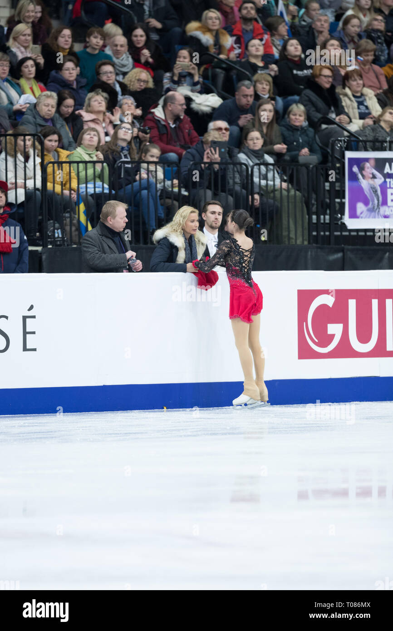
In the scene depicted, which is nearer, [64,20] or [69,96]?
[69,96]

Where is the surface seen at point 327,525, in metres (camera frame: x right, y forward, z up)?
(0.55, 4.28, -0.88)

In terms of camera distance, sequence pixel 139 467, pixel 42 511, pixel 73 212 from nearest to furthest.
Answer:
1. pixel 42 511
2. pixel 139 467
3. pixel 73 212

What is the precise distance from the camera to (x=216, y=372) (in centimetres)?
938

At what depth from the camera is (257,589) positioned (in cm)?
331

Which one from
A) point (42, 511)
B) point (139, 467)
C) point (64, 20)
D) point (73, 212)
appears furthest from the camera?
point (64, 20)

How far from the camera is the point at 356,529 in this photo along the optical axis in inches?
165

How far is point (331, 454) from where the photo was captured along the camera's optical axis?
20.6ft

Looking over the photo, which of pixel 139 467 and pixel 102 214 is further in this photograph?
pixel 102 214

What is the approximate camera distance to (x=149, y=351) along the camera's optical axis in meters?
9.12

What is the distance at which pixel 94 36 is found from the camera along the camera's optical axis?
13.2 meters

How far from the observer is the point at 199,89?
45.6ft

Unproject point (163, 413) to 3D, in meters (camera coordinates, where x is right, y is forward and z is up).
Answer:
(-0.29, 8.87, -0.85)

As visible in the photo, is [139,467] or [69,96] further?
[69,96]

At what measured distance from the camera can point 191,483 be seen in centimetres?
529

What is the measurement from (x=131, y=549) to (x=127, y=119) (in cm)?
913

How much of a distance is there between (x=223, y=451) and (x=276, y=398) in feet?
10.4

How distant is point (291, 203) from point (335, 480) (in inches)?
281

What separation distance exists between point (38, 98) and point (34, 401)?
4.38 metres

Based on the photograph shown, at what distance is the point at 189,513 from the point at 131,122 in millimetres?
8638

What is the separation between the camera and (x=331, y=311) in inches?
382

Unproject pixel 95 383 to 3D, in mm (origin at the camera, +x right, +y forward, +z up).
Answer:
(-883, 8922, -593)

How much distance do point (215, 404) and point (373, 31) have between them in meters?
9.01
